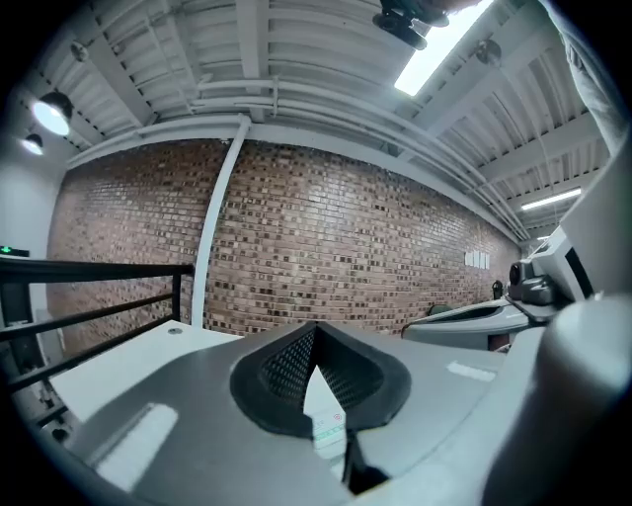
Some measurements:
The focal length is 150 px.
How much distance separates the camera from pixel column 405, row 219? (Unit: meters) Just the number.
1.58

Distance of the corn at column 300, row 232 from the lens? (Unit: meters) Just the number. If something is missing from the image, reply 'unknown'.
unknown

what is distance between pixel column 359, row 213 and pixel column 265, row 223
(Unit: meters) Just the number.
0.93

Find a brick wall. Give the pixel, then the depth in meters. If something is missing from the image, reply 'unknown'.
column 346, row 266, 1.39 meters

